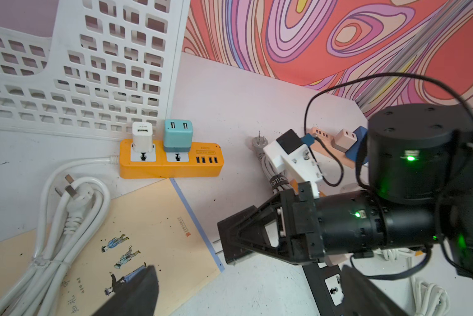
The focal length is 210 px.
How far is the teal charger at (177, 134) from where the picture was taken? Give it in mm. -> 310 mm
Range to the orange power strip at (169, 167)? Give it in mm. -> 325 mm
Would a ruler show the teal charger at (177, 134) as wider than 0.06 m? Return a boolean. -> false
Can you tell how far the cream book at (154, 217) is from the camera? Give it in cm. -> 30.0 cm
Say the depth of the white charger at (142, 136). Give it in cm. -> 29.4 cm
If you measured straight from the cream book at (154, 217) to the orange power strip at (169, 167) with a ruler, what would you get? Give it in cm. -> 7.2 cm
